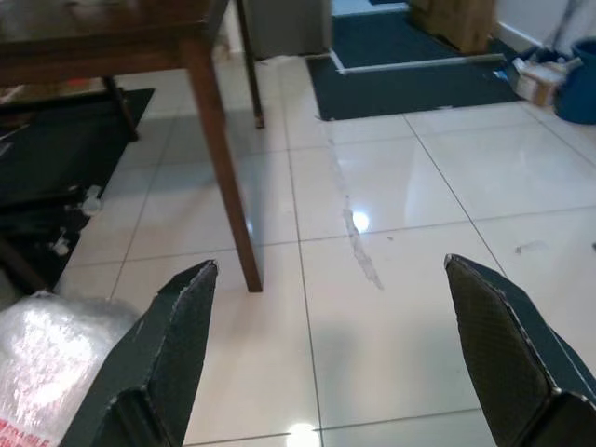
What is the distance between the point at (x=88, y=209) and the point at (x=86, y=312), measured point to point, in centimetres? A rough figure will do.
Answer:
62 cm
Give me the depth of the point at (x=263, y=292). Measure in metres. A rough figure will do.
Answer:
1.00 m
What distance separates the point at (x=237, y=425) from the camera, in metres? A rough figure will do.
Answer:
0.78 m
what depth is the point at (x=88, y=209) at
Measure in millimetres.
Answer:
1258 mm
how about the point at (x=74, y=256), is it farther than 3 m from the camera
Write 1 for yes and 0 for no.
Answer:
0
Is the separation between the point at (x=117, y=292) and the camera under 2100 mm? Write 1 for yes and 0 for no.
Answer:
1
